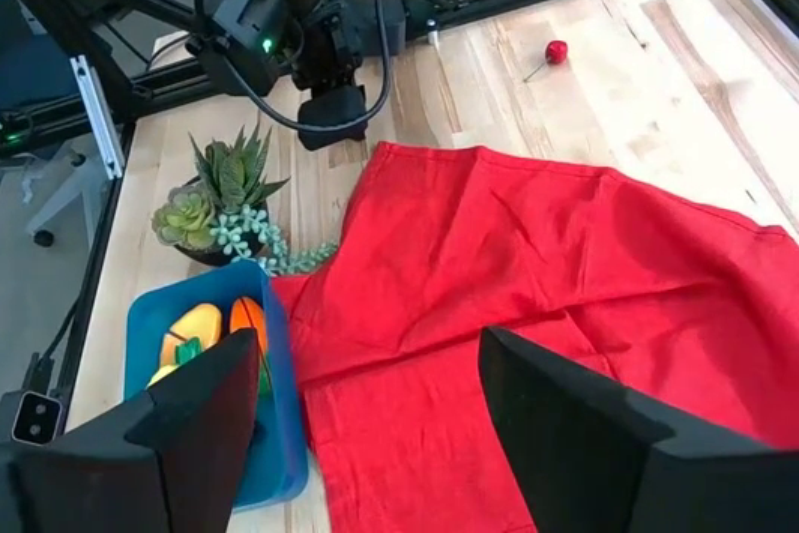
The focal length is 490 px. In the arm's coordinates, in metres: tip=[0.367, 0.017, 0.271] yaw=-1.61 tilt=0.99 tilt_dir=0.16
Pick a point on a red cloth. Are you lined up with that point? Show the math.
Red cloth: pixel (639, 278)
Spot straight below the gripper: (464, 514)
Gap right in the picture ≈ 0.153 m
Gap up in the picture ≈ 0.153 m
Picture right, in the arm's axes = (cos(yaw), sin(yaw)) = (cos(-1.61), sin(-1.61)) = (-0.039, -0.999)
Picture up, in the arm's axes = (-sin(yaw), cos(yaw)) = (0.999, -0.039)
Move = gap right × picture right + gap up × picture up = 0.153 × (-0.039, -0.999) + 0.153 × (0.999, -0.039) = (0.147, -0.159) m
Target = tip + move = (0.367, 0.017) + (0.147, -0.159) = (0.514, -0.142) m
Length of the move = √(0.147² + (-0.159)²) = 0.217 m
Lined up (within 0.02 m)? 0.217 ≥ 0.02, so no
